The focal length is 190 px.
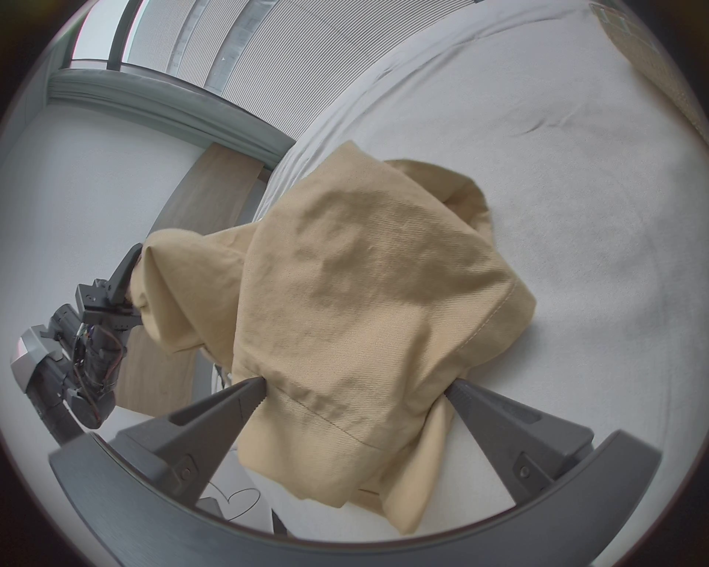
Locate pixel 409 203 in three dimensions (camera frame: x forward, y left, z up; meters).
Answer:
(0.078, -0.024, 0.035)

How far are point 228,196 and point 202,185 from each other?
168 millimetres

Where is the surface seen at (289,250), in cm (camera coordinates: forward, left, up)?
(9.5, 3.3, 1.7)

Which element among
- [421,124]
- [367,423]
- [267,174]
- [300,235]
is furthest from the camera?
[267,174]

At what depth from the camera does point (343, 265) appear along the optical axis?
89mm

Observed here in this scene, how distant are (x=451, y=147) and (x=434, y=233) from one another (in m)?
0.143

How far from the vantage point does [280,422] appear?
84 millimetres

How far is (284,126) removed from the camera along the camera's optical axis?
0.944m

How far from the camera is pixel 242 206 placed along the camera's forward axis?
942mm

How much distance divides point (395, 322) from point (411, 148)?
0.684 ft

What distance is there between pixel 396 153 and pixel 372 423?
265 mm

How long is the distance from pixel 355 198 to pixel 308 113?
127.9cm

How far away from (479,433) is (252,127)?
1.409 meters

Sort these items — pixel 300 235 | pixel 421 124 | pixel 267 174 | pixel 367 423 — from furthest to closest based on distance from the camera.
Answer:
pixel 267 174
pixel 421 124
pixel 300 235
pixel 367 423

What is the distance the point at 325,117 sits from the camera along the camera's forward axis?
61.9 cm

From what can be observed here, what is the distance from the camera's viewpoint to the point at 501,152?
10.8cm

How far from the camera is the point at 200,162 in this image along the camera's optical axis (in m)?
0.813

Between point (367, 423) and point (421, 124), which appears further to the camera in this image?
point (421, 124)

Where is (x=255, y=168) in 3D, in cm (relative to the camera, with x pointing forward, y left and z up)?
(104.7, 63.7, 75.4)

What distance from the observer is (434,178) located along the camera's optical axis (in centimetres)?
9.9

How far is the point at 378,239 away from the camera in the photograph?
3.32 inches

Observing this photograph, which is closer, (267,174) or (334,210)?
(334,210)

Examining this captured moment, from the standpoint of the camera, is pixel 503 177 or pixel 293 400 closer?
pixel 293 400
